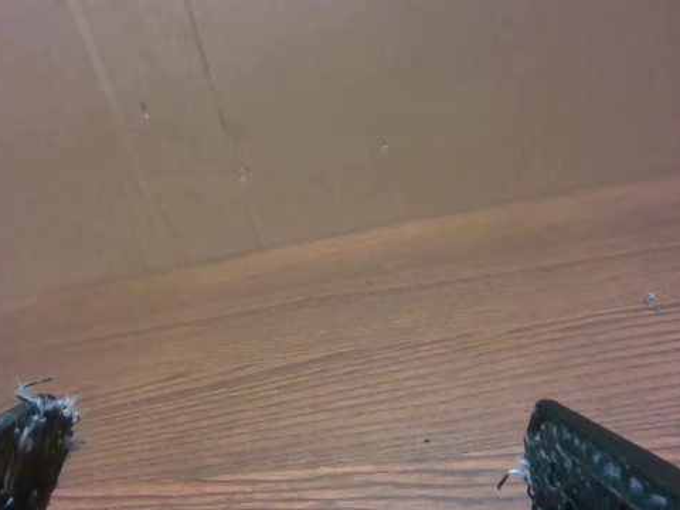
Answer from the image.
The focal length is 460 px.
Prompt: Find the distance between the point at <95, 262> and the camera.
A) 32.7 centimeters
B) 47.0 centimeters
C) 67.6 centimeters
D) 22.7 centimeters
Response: C

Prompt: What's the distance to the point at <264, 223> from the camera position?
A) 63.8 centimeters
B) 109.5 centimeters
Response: A

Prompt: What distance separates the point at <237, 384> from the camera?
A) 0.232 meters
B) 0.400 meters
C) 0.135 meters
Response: B

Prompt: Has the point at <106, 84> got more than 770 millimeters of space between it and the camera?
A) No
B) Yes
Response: A

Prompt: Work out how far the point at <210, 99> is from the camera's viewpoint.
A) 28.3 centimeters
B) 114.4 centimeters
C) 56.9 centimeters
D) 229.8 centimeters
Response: C

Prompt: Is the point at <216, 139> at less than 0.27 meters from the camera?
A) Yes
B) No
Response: B

